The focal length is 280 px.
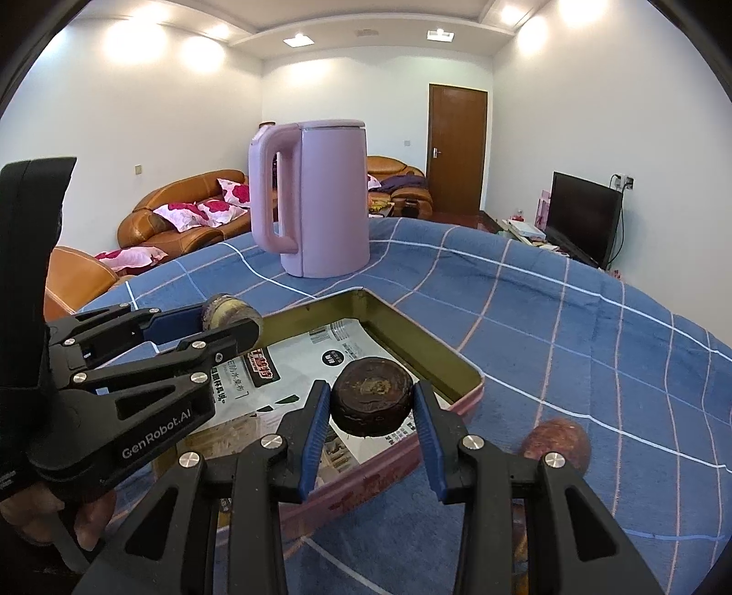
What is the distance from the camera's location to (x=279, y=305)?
0.315m

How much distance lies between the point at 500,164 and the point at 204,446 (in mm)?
3986

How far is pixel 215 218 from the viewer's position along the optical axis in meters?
2.034

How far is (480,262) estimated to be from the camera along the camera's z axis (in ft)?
1.121

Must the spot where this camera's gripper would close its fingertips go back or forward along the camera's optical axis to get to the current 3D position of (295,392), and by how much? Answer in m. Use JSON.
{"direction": "forward", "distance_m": 0.077}

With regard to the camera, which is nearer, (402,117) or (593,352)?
(593,352)

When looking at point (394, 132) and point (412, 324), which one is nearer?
point (412, 324)

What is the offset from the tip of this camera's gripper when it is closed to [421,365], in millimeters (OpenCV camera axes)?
(41, 4, 88)

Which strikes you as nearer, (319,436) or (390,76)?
(319,436)

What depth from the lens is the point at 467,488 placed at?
0.200ft

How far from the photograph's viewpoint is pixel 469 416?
0.529 ft

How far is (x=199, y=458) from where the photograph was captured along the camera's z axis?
63mm

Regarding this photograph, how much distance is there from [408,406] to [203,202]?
291.7 cm

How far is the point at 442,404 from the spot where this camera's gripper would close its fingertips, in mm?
86

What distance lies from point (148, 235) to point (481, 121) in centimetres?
430.6

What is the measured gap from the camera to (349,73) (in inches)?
117.33

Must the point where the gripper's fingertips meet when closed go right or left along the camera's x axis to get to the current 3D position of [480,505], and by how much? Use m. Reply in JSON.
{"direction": "right", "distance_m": 0.025}

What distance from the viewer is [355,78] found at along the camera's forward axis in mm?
3020

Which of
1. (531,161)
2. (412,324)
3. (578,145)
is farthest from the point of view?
(531,161)

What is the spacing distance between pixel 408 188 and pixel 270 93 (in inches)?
111.25

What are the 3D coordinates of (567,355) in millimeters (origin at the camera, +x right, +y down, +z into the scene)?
(205, 42, 236)

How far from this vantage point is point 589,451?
113mm

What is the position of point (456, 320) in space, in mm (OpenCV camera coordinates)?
(95, 6, 293)

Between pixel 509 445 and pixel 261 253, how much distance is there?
0.414 m

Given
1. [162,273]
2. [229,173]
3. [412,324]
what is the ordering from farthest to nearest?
1. [229,173]
2. [162,273]
3. [412,324]

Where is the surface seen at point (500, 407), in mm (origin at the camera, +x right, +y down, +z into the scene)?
(102, 72, 193)

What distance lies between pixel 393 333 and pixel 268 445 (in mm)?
175
